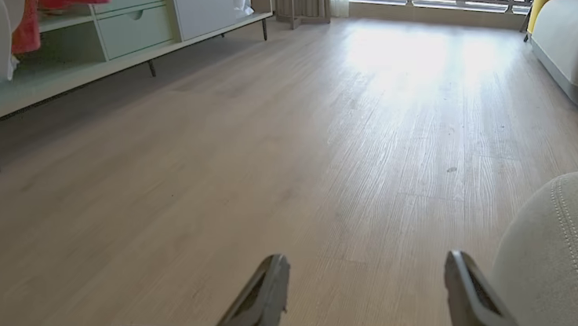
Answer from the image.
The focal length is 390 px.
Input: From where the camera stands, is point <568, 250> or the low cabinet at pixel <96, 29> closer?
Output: point <568, 250>
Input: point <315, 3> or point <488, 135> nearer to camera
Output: point <488, 135>
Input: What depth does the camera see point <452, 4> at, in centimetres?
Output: 312
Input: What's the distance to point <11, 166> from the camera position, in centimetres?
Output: 130
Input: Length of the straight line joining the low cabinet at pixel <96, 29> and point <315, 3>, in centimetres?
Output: 203
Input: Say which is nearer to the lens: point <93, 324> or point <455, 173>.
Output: point <93, 324>
